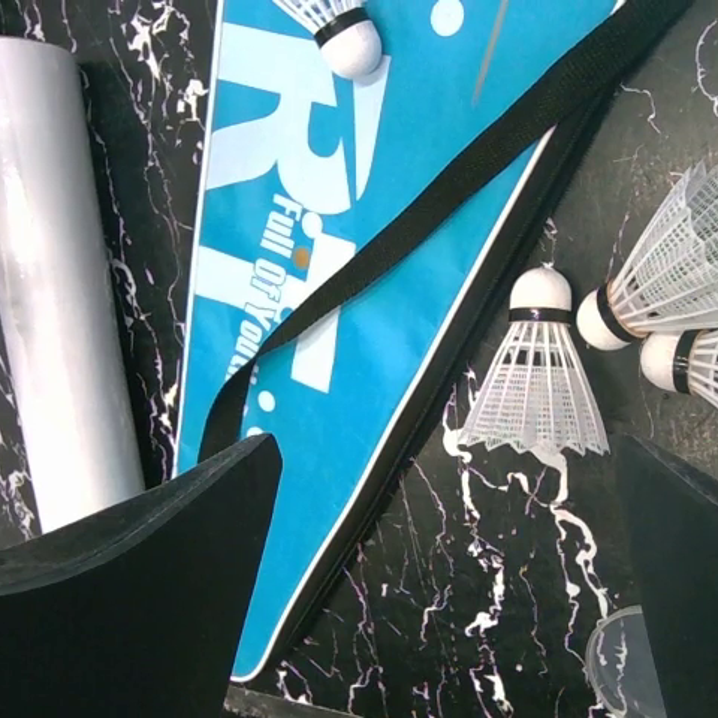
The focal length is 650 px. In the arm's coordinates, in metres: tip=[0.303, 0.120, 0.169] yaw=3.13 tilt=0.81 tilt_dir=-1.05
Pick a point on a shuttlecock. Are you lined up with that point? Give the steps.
Shuttlecock: at (533, 412)
Going straight down, the gripper lands at: (615, 354)
Offset right in the picture ~ -0.020 m
Offset up in the picture ~ -0.017 m
Picture right, in the arm's axes = (cos(yaw), sin(yaw)) = (cos(3.13), sin(3.13)) = (-1.000, 0.012)
Picture up, in the arm's axes = (-sin(yaw), cos(yaw)) = (-0.012, -1.000)
Move = offset right * picture right + offset up * picture up = -0.020 * (-1.000, 0.012) + (-0.017) * (-0.012, -1.000) = (0.020, 0.017) m
Goal = tip + move = (0.303, 0.120) + (0.020, 0.017) = (0.323, 0.137) m
Distance to move = sqrt(0.020**2 + 0.017**2) = 0.026 m
Lined up (within 0.02 m)? 0.026 >= 0.02, so no
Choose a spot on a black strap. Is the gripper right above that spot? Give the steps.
Black strap: at (581, 75)
Going straight down, the gripper lands at: (615, 354)
Offset right in the picture ~ -0.012 m
Offset up in the picture ~ 0.112 m
Picture right, in the arm's axes = (cos(yaw), sin(yaw)) = (cos(3.13), sin(3.13)) = (-1.000, 0.012)
Picture up, in the arm's axes = (-sin(yaw), cos(yaw)) = (-0.012, -1.000)
Move = offset right * picture right + offset up * picture up = -0.012 * (-1.000, 0.012) + 0.112 * (-0.012, -1.000) = (0.011, -0.112) m
Goal = tip + move = (0.303, 0.120) + (0.011, -0.112) = (0.314, 0.008) m
Distance to move = sqrt(0.011**2 + (-0.112)**2) = 0.113 m
Lined up (within 0.02 m)? 0.113 >= 0.02, so no
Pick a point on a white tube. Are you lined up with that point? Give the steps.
White tube: at (17, 86)
Going straight down, the gripper lands at: (615, 354)
Offset right in the picture ~ -0.327 m
Offset up in the picture ~ 0.134 m
Picture right, in the arm's axes = (cos(yaw), sin(yaw)) = (cos(3.13), sin(3.13)) = (-1.000, 0.012)
Picture up, in the arm's axes = (-sin(yaw), cos(yaw)) = (-0.012, -1.000)
Move = offset right * picture right + offset up * picture up = -0.327 * (-1.000, 0.012) + 0.134 * (-0.012, -1.000) = (0.325, -0.138) m
Goal = tip + move = (0.303, 0.120) + (0.325, -0.138) = (0.628, -0.018) m
Distance to move = sqrt(0.325**2 + (-0.138)**2) = 0.353 m
Lined up (within 0.02 m)? 0.353 >= 0.02, so no
